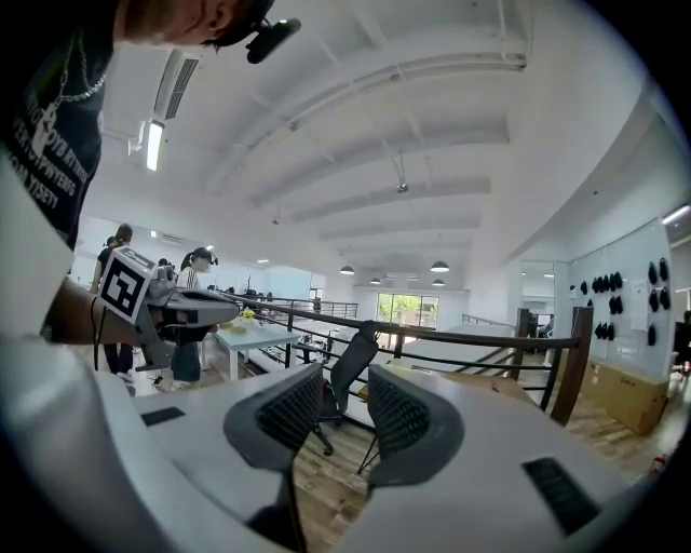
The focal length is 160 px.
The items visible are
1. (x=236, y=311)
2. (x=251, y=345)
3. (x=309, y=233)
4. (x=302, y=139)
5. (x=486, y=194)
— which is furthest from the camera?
(x=309, y=233)

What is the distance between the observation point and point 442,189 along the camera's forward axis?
2.943 metres

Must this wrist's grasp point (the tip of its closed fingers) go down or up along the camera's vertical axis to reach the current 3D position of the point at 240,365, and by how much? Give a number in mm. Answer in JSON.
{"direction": "down", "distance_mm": 1204}

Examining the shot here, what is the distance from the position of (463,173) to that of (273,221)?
4.203m

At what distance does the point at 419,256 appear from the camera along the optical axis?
578.8 centimetres

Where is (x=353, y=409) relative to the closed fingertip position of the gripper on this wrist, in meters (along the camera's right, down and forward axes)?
(0.080, 1.225, 1.291)

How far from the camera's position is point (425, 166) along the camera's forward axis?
2471 mm

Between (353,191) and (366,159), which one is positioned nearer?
(366,159)

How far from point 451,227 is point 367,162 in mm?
3148

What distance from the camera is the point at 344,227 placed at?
527.3cm

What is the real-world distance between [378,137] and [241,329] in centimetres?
324.2

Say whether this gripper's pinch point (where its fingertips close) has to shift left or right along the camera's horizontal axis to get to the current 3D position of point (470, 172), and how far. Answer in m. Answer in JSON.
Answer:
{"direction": "right", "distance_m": 2.351}

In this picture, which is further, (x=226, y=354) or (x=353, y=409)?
(x=226, y=354)

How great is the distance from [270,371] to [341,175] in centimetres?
368.3

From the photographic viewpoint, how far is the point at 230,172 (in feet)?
7.944

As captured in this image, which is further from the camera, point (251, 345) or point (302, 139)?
point (302, 139)

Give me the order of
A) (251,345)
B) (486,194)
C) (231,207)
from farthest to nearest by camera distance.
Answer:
(231,207) → (486,194) → (251,345)

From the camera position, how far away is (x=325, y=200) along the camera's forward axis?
13.015ft

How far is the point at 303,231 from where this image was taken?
543.2 cm

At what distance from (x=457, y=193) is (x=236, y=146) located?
165.05 inches

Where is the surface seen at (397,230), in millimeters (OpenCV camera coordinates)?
(1582, -1590, 4774)

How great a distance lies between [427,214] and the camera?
3932 millimetres

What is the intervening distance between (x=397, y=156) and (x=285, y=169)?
6.995 feet

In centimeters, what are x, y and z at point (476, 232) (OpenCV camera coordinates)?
(379.3, -144.6, 392.2)

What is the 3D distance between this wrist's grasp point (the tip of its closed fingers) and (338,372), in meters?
1.388

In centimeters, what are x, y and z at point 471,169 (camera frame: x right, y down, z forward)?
(230.8, -209.6, 222.5)

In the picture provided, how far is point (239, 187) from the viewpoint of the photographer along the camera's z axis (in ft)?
10.294
